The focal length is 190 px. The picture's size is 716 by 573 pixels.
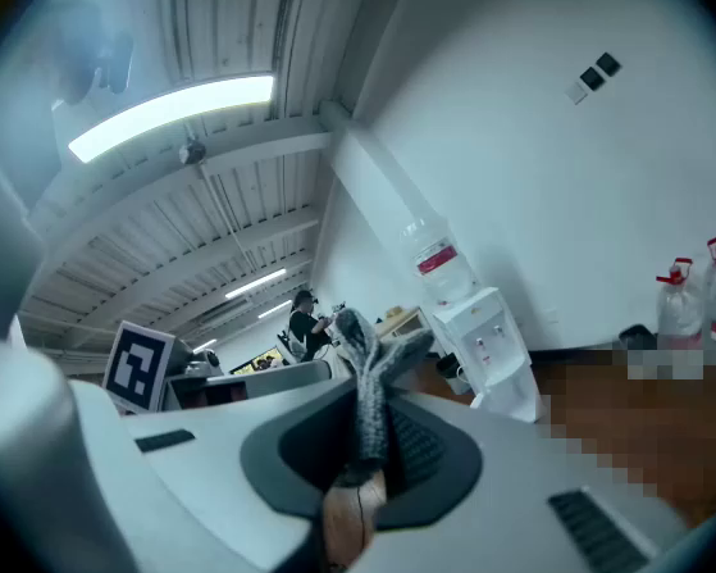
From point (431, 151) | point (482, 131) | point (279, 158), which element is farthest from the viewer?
point (279, 158)

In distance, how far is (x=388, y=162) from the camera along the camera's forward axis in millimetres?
1324

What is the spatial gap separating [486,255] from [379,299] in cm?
159.9

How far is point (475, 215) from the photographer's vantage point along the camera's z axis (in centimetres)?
107.2

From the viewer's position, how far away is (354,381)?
96 mm

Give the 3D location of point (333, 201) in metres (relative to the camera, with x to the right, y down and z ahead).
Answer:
(-0.335, -1.137, 2.470)

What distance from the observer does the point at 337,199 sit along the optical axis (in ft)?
7.847

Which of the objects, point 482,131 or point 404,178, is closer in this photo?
point 482,131

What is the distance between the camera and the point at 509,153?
727mm

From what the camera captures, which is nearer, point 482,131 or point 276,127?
point 482,131

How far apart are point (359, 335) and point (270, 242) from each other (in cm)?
344.4

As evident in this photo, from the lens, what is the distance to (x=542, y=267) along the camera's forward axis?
0.840 metres

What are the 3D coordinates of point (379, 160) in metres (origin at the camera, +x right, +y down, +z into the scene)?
(0.157, -0.951, 1.300)

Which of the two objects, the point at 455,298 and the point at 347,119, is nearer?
the point at 455,298

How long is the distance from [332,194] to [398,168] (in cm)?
121.1

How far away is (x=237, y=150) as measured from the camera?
3.856 ft

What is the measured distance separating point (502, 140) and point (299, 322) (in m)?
2.180

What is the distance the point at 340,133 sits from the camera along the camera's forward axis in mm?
1413

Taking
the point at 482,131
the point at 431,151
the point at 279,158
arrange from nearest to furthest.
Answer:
the point at 482,131 < the point at 431,151 < the point at 279,158

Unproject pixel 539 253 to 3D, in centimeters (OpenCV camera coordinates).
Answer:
(102.1, -18.4, 82.6)

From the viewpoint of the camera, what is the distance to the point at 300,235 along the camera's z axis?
343.3 centimetres

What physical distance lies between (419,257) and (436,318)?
326 millimetres

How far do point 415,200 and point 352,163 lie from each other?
0.651 meters
